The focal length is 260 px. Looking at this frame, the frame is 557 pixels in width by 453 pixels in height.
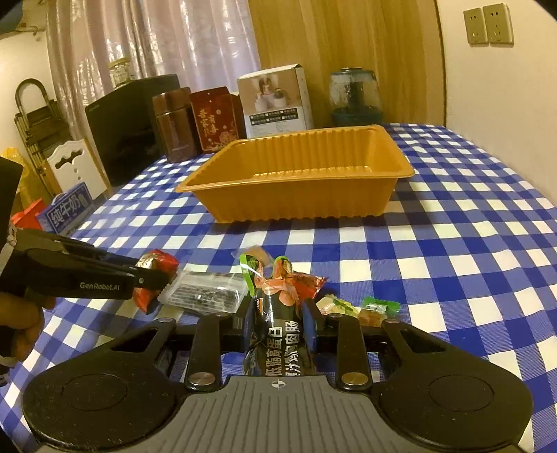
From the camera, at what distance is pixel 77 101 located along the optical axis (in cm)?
140.6

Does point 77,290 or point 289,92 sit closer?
point 77,290

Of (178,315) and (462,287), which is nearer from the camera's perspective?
(462,287)

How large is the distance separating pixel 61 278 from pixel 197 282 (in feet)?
0.403

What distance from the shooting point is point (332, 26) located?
1.602ft

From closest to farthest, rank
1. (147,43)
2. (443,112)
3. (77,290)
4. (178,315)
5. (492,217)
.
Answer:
1. (77,290)
2. (178,315)
3. (492,217)
4. (443,112)
5. (147,43)

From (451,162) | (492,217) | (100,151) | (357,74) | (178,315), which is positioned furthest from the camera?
(100,151)

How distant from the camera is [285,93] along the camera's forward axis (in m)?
0.495

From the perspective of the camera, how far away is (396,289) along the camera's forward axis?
0.201 m

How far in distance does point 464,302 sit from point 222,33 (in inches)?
66.30

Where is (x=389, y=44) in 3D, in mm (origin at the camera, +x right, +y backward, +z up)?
(291, -494, 515)

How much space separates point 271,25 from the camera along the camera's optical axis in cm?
50.5

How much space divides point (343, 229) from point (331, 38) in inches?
22.04

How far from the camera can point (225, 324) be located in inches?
3.58

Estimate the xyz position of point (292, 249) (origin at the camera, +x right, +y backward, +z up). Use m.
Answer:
(0.014, -0.272, -0.009)

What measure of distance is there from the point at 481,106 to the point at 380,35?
1.034 feet

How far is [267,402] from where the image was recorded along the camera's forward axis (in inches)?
1.95

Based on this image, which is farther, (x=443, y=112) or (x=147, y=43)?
(x=147, y=43)

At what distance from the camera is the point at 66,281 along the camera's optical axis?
0.395 feet

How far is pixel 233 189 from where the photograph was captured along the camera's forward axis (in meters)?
0.290

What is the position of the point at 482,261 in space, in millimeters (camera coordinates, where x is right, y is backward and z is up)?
(201, -199, -21)

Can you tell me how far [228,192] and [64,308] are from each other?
26.3 centimetres

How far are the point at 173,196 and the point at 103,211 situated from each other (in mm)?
177
